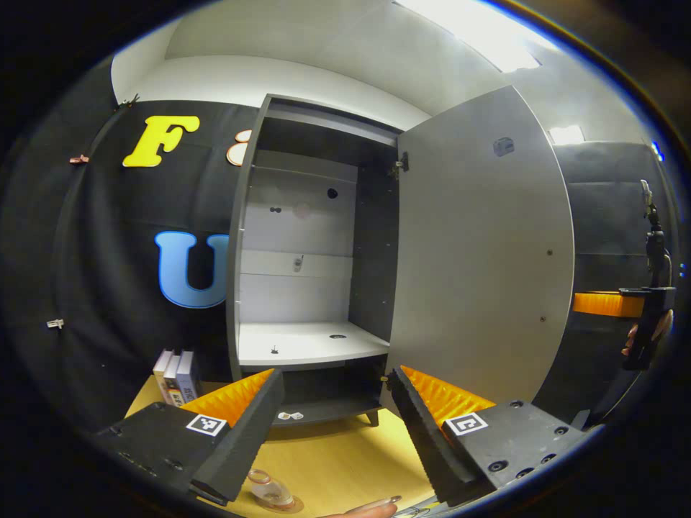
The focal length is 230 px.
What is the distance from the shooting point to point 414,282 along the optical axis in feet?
1.499

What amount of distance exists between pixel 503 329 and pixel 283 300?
57.4cm

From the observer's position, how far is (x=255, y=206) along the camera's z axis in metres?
0.628

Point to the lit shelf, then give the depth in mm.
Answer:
(310,342), 513 mm

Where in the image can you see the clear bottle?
(270, 489)

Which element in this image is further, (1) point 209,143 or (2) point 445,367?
(1) point 209,143

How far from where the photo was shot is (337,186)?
73.3cm

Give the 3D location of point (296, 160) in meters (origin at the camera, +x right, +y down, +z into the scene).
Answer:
(-0.158, -0.368, 0.677)

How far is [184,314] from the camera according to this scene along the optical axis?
2.133ft

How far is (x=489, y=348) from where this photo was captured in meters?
0.284

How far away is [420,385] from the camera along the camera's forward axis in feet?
0.361

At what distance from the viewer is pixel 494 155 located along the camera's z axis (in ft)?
0.935

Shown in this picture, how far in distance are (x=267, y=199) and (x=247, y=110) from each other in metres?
0.636

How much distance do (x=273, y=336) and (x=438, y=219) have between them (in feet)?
1.599

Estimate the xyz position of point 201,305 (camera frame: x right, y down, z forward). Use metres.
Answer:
(-0.508, 0.185, 0.684)

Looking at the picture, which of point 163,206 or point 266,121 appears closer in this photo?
point 266,121

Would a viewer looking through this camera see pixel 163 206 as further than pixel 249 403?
Yes

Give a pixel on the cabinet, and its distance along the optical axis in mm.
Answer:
(310, 273), 689 mm

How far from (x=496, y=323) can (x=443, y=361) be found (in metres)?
0.138

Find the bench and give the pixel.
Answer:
(338, 460)

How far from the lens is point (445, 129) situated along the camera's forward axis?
37.2cm
